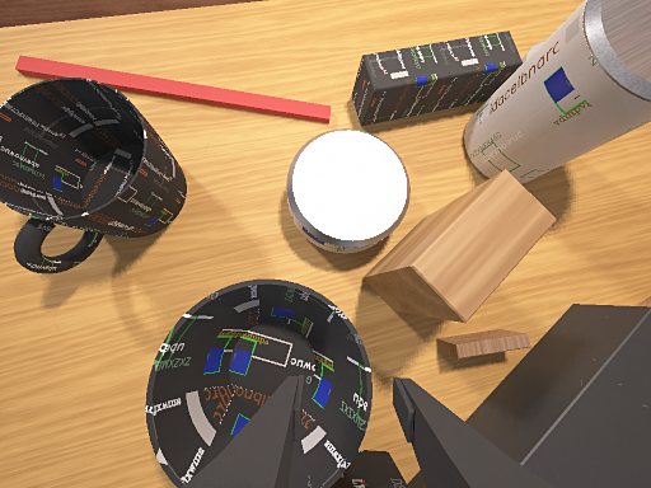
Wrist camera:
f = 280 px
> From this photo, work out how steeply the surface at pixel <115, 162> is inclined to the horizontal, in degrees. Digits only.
0
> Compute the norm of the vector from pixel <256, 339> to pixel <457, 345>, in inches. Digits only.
5
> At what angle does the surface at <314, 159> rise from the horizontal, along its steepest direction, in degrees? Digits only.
0
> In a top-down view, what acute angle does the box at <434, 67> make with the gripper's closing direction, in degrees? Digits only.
16
